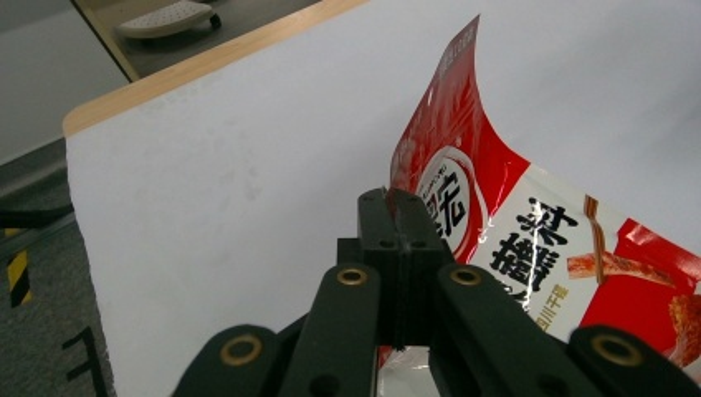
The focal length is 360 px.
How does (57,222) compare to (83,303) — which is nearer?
(83,303)

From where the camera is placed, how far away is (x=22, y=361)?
2.826ft

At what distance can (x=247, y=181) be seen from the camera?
27.6cm

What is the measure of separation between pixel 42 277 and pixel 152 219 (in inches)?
41.34

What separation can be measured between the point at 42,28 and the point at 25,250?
648 mm

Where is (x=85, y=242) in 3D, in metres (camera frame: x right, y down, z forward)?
(-0.192, 0.032, 0.259)

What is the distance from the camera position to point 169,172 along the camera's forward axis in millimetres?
291

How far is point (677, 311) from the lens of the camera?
16.6 cm

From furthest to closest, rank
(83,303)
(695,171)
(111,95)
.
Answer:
(83,303) > (111,95) > (695,171)

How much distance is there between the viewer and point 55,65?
1.083 m

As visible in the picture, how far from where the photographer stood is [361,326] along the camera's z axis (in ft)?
0.194

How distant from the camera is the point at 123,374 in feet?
0.652

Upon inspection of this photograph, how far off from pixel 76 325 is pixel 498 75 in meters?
1.101

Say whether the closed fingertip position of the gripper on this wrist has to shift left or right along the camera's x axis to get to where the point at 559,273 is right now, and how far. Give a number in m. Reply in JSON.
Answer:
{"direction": "right", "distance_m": 0.095}

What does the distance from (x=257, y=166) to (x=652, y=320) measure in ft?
0.849

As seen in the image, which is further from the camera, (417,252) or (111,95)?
(111,95)

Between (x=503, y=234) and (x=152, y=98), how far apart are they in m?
0.351

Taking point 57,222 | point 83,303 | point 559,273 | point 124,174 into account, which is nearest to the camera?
point 559,273

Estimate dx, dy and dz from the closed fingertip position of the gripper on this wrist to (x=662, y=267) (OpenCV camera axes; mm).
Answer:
(140, 27, 58)

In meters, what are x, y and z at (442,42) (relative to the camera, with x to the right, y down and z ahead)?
(0.094, -0.157, 0.359)

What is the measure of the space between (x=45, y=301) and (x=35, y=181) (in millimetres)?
504

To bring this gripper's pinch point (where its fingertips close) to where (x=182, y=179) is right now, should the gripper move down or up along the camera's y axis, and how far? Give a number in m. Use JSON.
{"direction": "up", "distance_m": 0.021}

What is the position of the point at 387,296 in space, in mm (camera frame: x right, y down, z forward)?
(9, 22, 81)

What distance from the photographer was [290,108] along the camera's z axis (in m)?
0.323

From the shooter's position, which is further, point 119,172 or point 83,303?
point 83,303

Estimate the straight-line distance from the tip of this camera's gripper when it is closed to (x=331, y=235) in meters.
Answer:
0.129

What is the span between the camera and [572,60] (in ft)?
1.047
